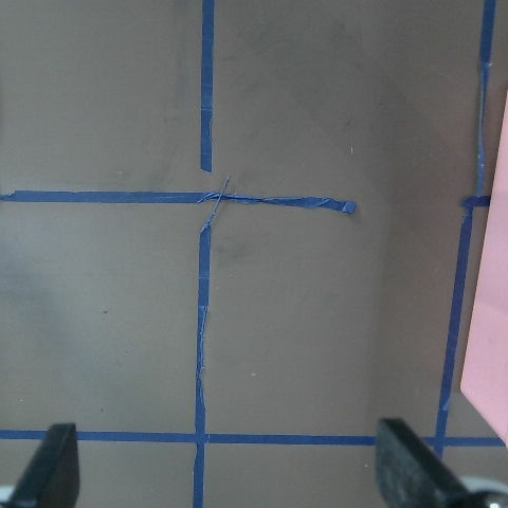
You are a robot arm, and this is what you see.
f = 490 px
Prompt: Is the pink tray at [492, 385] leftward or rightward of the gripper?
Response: right

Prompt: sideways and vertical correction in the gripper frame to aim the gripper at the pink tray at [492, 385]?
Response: 0.242 m right and 0.077 m down

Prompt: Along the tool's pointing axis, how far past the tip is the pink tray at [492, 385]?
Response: 0.247 m

